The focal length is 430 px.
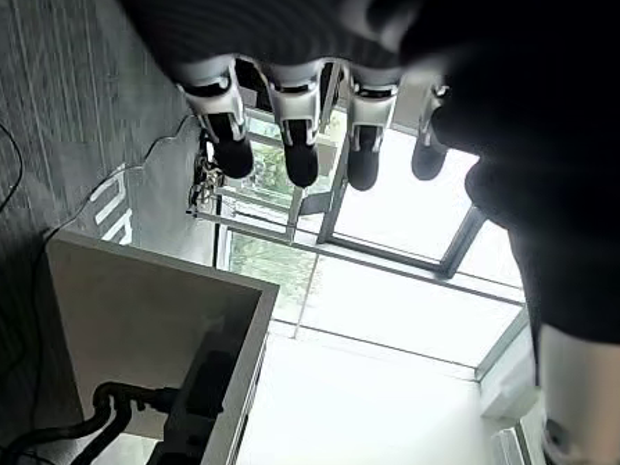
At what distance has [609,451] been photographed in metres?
0.062

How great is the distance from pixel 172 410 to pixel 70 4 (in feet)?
3.742

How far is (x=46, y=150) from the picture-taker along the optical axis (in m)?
1.404

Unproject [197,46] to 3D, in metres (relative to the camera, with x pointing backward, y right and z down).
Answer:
(-0.093, -0.021, -0.036)

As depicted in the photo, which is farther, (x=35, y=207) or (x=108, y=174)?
(x=108, y=174)

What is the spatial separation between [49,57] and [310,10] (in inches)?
58.88

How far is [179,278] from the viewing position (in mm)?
1432

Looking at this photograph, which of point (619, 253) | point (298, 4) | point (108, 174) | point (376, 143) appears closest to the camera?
point (619, 253)

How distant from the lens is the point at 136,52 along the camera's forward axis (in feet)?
5.935

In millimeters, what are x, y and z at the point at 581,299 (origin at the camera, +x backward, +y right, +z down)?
(-55, 38, 9)

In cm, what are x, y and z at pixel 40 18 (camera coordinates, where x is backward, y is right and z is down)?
(-126.0, -67.3, -53.6)

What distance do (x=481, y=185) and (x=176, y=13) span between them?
0.062m

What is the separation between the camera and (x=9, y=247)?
1.334 m

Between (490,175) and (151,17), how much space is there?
2.66 inches

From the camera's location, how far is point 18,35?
119.9cm

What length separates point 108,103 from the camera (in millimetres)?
1690

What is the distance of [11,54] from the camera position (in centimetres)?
118.7

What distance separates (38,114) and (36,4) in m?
0.272

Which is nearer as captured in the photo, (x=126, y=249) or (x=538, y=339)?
(x=538, y=339)

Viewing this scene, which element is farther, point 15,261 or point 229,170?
point 15,261

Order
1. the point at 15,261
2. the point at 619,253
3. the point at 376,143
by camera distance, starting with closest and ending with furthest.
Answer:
the point at 619,253 < the point at 376,143 < the point at 15,261

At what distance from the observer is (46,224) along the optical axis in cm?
149.1

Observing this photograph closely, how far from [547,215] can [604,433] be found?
0.039 meters
